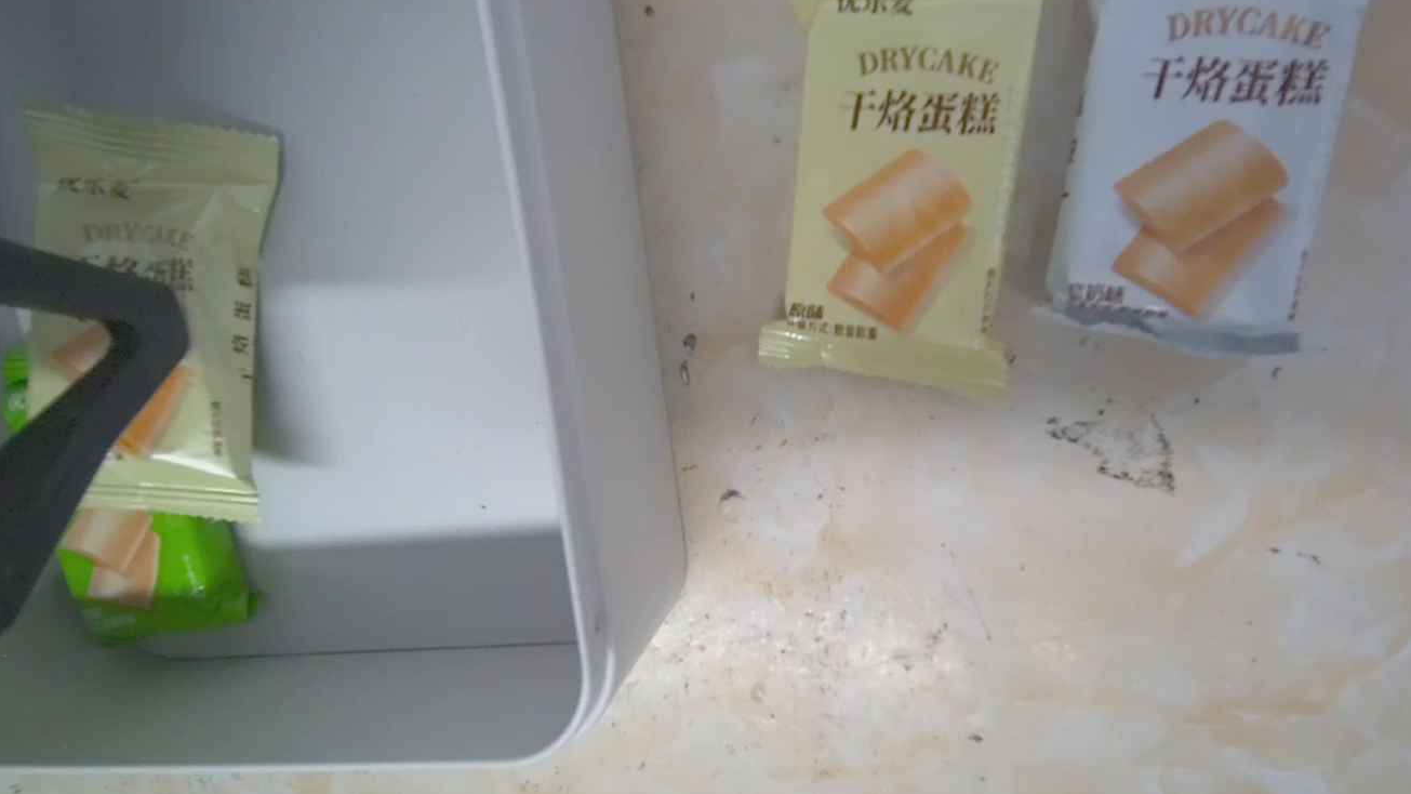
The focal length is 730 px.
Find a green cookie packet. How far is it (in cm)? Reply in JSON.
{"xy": [152, 571], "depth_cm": 18.8}
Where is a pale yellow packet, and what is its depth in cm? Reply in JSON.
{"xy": [160, 193], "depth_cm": 17.6}
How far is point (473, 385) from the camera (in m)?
0.182
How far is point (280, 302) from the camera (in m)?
0.185
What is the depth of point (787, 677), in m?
0.188
